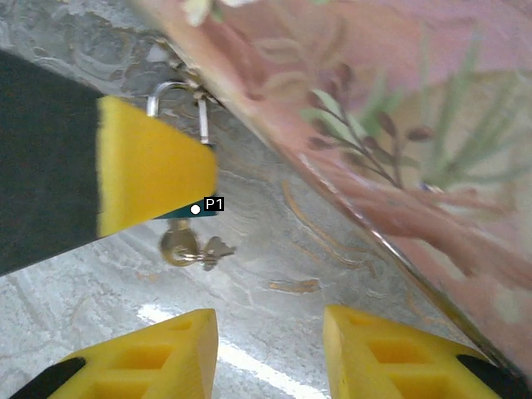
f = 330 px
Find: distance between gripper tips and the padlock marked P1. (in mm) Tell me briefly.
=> 42 millimeters.
